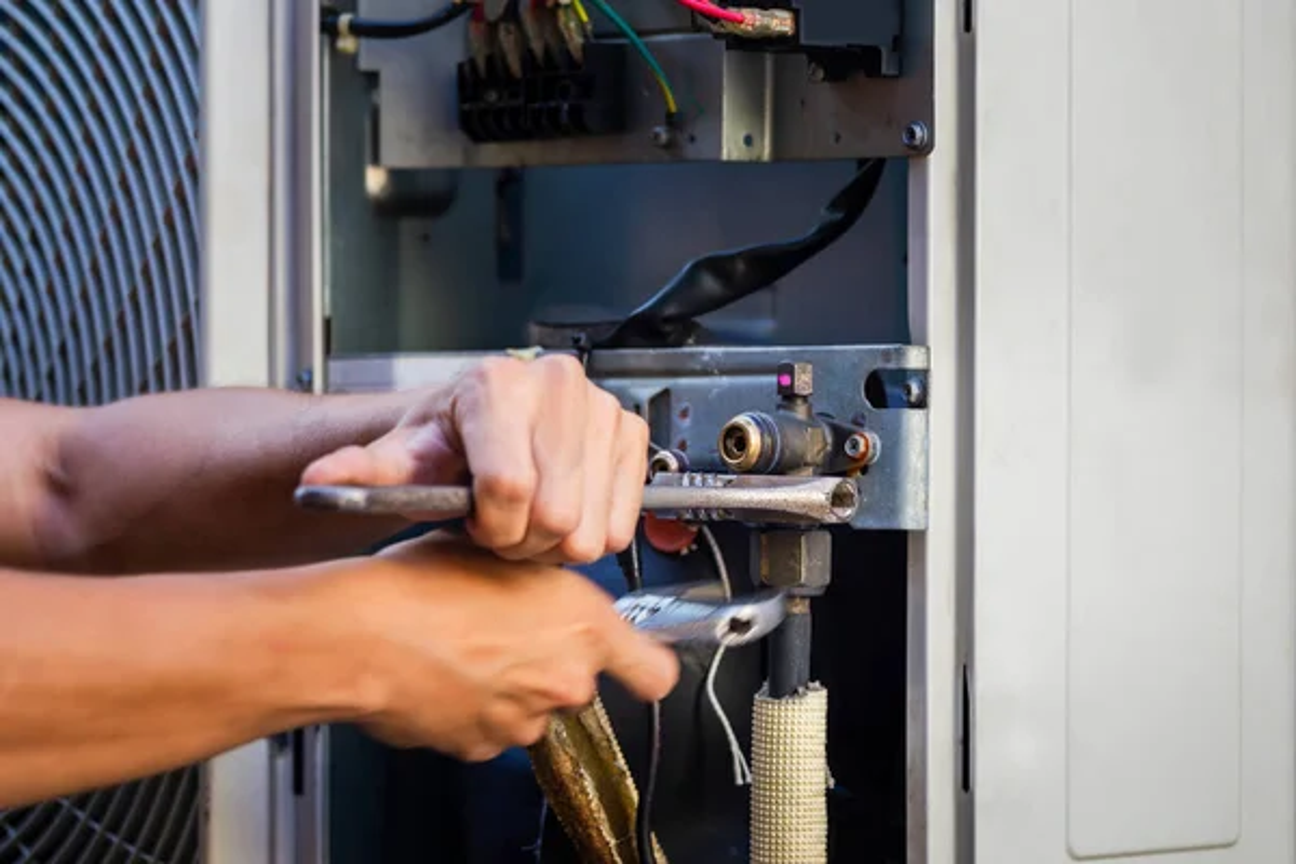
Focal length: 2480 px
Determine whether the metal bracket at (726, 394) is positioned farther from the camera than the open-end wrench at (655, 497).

Yep

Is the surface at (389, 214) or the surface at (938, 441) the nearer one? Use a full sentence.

Of the two, the surface at (389, 214) and the surface at (938, 441), the one nearest the camera is the surface at (938, 441).

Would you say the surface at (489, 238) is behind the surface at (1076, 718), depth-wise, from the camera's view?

Yep

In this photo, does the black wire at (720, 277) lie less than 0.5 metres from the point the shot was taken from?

Nope

